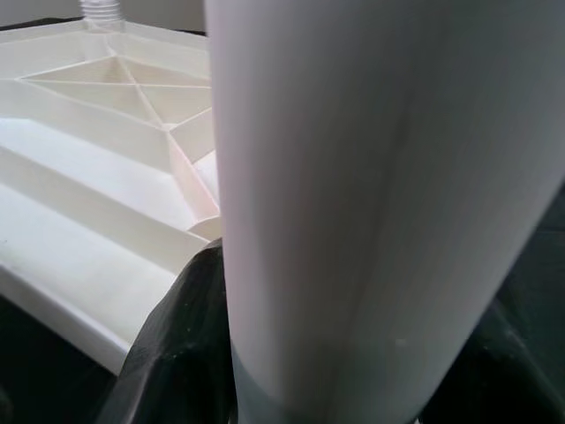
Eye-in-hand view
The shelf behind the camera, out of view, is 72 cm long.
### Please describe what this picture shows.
A large, smooth white cylinder is seen close up between dark gripper fingers, with a white ribbed panel that has a ridged post behind it on the left.

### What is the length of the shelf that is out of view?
72 cm

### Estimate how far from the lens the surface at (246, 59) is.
roughly 4.6 cm

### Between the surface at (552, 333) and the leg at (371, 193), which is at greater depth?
the surface at (552, 333)

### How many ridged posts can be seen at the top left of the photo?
One ridged post can be seen.

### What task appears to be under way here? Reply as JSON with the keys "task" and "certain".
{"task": "holding a white leg-like cylinder, possibly to attach it to a white ribbed panel", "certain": false}

